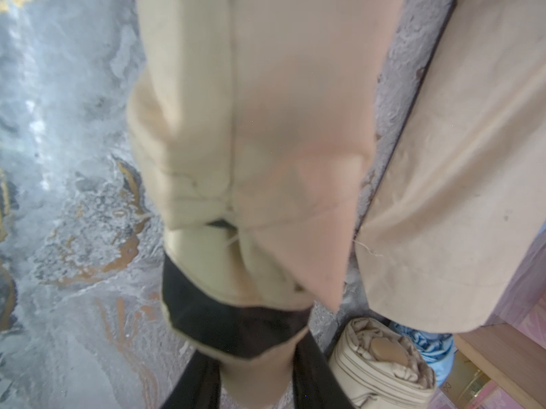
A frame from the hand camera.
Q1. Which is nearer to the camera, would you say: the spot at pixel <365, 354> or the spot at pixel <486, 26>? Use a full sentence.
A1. Of the spot at pixel <365, 354> and the spot at pixel <486, 26>, the lower depth value goes to the spot at pixel <486, 26>.

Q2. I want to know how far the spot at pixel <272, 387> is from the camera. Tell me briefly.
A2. The spot at pixel <272, 387> sits 2.9 in from the camera.

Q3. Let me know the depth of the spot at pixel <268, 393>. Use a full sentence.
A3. From the lens, the spot at pixel <268, 393> is about 2.9 in away.

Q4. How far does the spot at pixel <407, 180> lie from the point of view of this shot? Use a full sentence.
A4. The spot at pixel <407, 180> lies at roughly 4.8 in from the camera.

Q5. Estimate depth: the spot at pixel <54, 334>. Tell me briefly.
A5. The depth of the spot at pixel <54, 334> is 3.5 in.

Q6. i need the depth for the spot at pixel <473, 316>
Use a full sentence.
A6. The range from the camera to the spot at pixel <473, 316> is 5.2 in.

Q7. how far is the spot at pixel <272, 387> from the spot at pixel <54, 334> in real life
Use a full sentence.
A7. Between the spot at pixel <54, 334> and the spot at pixel <272, 387>, the distance is 3.6 in.

